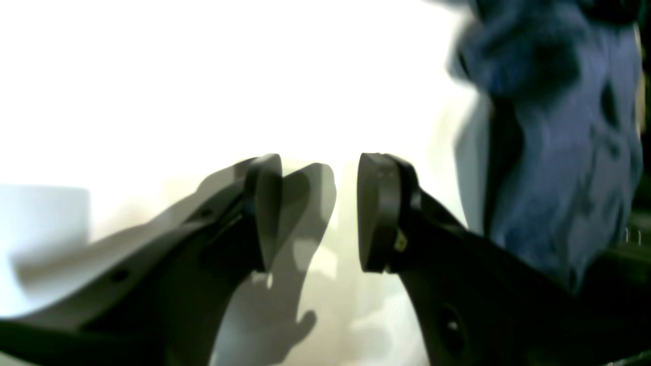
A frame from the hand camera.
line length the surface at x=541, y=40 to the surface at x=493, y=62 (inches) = 1.3
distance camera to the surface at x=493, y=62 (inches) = 7.1
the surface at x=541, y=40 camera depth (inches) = 7.0
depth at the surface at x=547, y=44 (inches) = 7.0
